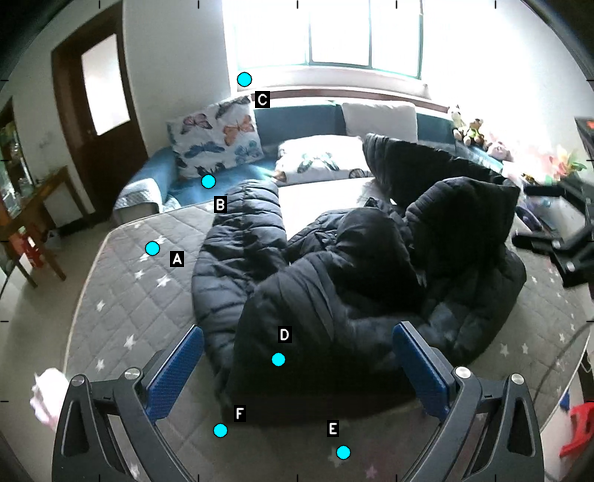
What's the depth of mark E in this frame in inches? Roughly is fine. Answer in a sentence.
In this image, the depth of mark E is roughly 7 in.
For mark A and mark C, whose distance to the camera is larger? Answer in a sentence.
Between mark A and mark C, the greater distance from the camera belongs to mark C.
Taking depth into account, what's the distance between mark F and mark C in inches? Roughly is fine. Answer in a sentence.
Measured point to point, mark F and mark C are 105 in apart.
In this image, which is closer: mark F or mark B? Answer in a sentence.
Of mark F and mark B, the shallower in depth is mark F.
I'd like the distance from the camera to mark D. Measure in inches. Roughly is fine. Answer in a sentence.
Seen from the camera, mark D lies at a depth of 7 in.
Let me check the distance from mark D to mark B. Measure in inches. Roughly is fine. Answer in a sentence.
Between mark D and mark B, the distance is 59 in.
